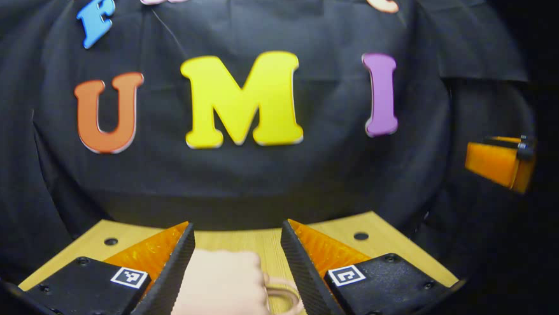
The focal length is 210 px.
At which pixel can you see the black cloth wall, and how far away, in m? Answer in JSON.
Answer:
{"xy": [242, 187], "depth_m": 0.570}

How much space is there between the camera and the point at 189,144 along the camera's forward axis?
509 mm

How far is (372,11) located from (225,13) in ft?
1.788

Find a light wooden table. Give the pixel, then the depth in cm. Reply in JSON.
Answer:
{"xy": [274, 243], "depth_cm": 59.9}

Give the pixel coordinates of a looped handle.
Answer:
[288,300]

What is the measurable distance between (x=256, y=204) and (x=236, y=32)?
22.71 inches

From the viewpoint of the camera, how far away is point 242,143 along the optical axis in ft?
1.757

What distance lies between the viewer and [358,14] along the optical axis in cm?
49.6

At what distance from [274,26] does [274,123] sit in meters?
0.326

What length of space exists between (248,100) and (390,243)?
69.1cm

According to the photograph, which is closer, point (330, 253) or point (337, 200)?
point (330, 253)

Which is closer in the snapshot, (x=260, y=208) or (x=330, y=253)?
(x=330, y=253)

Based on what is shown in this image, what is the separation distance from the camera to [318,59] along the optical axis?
1.688 ft

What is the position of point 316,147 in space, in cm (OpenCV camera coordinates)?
(10.8, -3.0, 57.6)

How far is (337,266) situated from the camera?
0.080 metres

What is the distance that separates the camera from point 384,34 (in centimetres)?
52.8

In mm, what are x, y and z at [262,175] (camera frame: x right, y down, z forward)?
(-47, 59, 570)

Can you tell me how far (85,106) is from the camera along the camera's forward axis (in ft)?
1.305

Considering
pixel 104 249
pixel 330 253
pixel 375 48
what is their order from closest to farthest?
pixel 330 253 < pixel 104 249 < pixel 375 48

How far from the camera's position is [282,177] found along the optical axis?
583 millimetres
